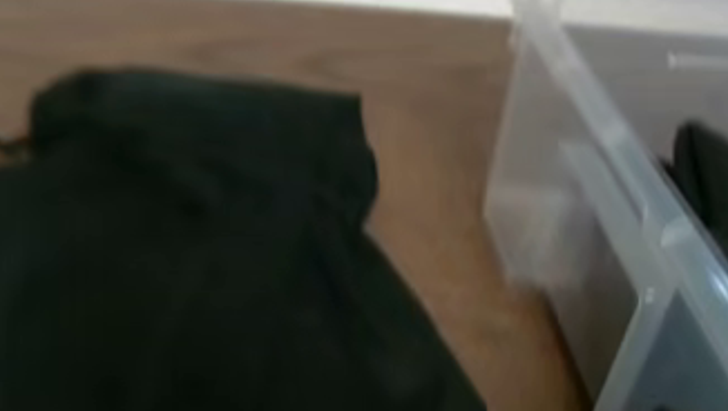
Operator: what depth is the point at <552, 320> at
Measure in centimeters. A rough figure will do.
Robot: 39cm
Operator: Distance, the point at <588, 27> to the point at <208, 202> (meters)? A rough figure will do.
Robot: 0.22m
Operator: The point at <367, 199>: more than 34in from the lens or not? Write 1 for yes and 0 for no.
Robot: 0
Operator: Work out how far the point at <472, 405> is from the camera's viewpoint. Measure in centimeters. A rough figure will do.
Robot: 31cm
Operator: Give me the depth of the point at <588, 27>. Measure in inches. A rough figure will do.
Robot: 15in
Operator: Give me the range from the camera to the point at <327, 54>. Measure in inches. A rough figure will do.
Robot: 22in
